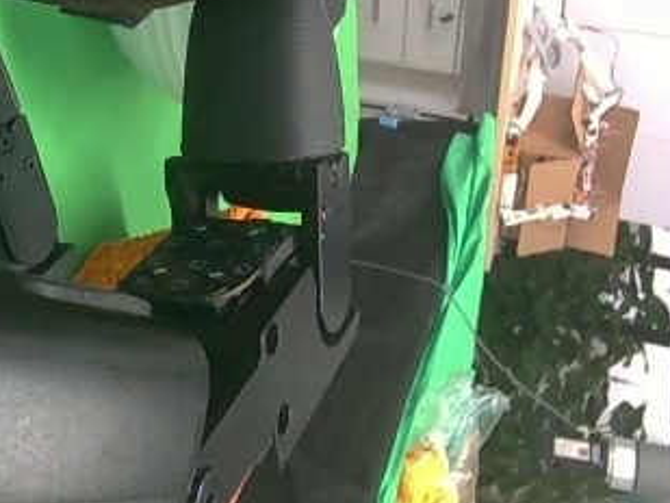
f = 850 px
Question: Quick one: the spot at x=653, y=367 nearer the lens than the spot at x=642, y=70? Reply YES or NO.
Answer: NO

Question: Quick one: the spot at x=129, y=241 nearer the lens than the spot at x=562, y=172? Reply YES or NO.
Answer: YES

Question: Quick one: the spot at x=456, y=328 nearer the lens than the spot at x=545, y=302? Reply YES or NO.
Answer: YES

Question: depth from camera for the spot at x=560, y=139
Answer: 7.8 ft

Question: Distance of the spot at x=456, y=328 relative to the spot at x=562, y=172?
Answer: 4.1 ft

